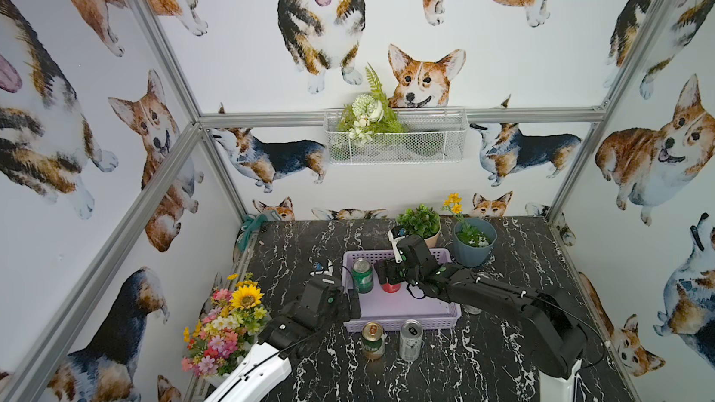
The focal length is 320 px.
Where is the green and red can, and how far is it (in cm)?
(372, 338), 82.4 cm
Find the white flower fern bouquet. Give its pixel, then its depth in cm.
(368, 115), 79.6 cm
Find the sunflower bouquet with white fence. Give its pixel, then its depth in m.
(234, 320), 0.779 m
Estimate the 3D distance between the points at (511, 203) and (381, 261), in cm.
66.6
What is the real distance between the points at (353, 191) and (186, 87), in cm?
56.6
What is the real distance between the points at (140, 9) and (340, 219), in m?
0.782
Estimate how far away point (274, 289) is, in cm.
105.1
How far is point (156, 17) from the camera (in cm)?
75.7
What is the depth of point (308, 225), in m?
1.238
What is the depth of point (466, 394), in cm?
83.7
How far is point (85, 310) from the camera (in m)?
0.550
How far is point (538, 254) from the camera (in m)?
1.140
